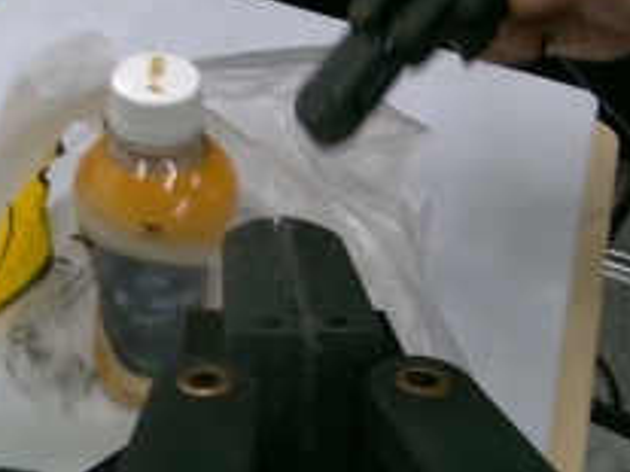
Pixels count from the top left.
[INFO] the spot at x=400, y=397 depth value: 0.072 m
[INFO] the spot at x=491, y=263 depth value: 0.416 m
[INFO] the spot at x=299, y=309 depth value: 0.088 m
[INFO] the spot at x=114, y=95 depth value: 0.201 m
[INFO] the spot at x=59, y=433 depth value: 0.282 m
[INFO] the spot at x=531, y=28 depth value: 0.295 m
